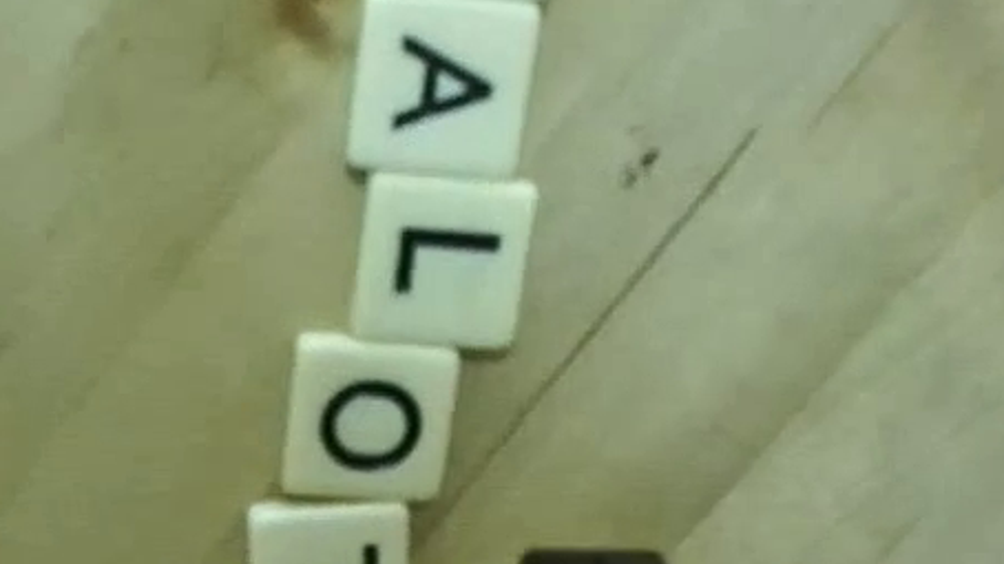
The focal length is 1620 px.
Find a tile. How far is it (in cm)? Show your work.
Position in the image: (447, 226)
Opposite edges: (359, 252), (525, 268)
Apparent span = sqrt((525 - 359)**2 + (268 - 252)**2) = 167 px
Actual span ~ 1.9 cm
Depth = focal length * actual span / apparent span = 1620 * 1.9 / 167 = 18.4 cm
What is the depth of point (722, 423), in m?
0.195
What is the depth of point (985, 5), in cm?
18.1
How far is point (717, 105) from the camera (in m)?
0.180
